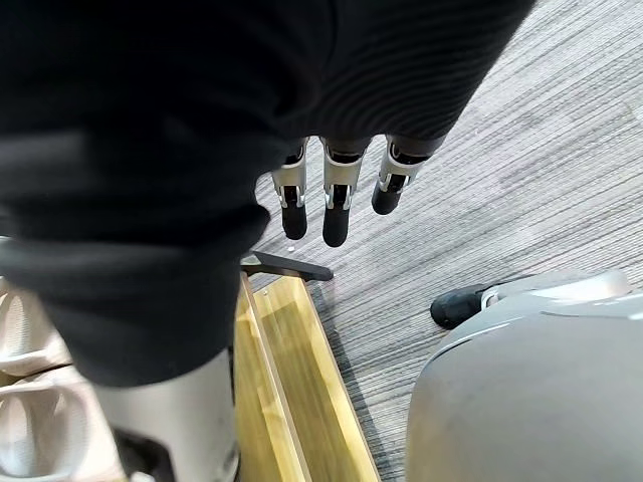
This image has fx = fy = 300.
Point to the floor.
(523, 170)
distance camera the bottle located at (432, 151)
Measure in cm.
There isn't a bottle in this view.
